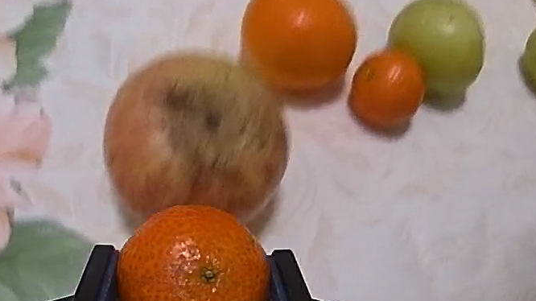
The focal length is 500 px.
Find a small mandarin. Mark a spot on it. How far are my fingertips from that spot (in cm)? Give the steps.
Where the fingertips would meet: pixel (194, 264), depth ~ 13.1 cm
Small mandarin: pixel (193, 282), depth ~ 9.8 cm
Forward = object depth - fingertip depth = 9.8 - 13.1 = -3.3 cm
Right of the fingertips ~ 0.0 cm
Down from the fingertips ~ -0.5 cm
Total distance = sqrt(forward**2 + right**2 + down**2) = sqrt((-3.3)**2 + 0.0**2 + (-0.5)**2) = 3.3 cm
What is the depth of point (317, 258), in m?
0.205
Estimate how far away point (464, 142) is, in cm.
24.2
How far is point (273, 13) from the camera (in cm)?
22.4
